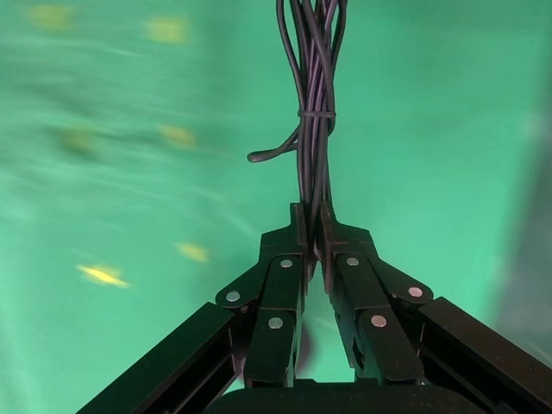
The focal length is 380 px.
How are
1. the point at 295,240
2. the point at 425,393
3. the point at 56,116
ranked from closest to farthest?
the point at 425,393 → the point at 295,240 → the point at 56,116

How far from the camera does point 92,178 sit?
23.8cm

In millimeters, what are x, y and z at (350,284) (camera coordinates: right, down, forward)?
(20, 21, 102)

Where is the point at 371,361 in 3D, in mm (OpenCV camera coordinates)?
(21, 33, 80)

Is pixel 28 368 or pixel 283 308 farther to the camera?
pixel 28 368

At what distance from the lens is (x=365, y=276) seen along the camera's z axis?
0.106 metres

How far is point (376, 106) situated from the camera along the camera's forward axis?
240mm

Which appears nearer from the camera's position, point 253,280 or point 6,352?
point 253,280

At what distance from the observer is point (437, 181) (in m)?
0.261

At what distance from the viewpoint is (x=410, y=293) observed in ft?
0.329

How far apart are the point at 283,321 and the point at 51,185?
198mm

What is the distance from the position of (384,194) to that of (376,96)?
0.219 ft

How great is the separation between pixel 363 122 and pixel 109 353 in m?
0.244

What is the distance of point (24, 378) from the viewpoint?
0.256m

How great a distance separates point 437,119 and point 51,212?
9.91 inches

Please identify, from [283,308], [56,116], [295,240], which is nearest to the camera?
[283,308]

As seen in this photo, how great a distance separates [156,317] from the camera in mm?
286

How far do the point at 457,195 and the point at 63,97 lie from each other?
26.2 centimetres

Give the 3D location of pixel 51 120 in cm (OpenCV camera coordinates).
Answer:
(-12.8, -4.9, 21.8)

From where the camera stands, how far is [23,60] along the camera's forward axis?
8.04 inches

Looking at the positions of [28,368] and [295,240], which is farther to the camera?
[28,368]

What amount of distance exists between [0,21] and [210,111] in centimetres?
11.7

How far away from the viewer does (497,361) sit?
3.03 inches
